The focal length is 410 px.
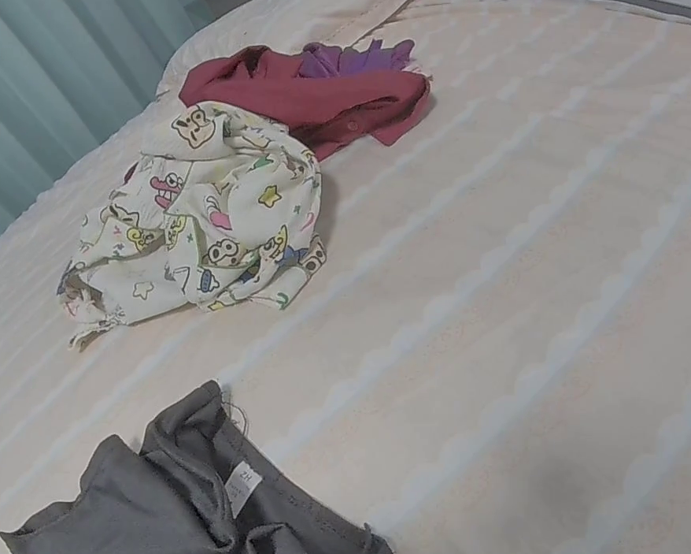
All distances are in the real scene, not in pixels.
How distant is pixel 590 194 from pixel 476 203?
0.090 meters

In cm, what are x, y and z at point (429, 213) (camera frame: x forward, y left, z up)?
(35.1, -7.0, 5.3)

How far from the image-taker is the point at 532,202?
325 millimetres

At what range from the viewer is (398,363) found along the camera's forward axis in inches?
10.11

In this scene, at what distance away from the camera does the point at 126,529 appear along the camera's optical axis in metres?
0.187

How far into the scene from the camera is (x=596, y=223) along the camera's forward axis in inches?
11.47

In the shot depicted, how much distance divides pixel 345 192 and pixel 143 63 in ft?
4.555

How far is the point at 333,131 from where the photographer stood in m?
0.479

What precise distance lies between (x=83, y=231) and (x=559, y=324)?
1.535 ft

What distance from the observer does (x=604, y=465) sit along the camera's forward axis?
18.0 cm

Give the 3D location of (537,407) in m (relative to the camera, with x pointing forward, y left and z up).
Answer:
(0.212, -0.107, -0.066)

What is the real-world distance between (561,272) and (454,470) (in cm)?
15.2

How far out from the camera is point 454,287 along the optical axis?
288 mm

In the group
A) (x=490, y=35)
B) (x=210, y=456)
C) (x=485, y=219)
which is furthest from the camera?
(x=490, y=35)

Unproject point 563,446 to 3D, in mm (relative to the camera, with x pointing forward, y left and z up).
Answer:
(193, -116, -80)

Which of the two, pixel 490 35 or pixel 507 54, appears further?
pixel 490 35

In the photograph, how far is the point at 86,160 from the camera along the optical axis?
987 mm

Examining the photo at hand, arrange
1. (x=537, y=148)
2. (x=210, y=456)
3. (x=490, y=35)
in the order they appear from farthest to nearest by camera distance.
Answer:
1. (x=490, y=35)
2. (x=537, y=148)
3. (x=210, y=456)

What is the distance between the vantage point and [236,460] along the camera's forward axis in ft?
0.766

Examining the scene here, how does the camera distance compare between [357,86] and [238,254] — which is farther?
[357,86]

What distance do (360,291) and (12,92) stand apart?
1485mm

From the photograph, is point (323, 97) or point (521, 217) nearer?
point (521, 217)

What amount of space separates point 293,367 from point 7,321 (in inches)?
21.97
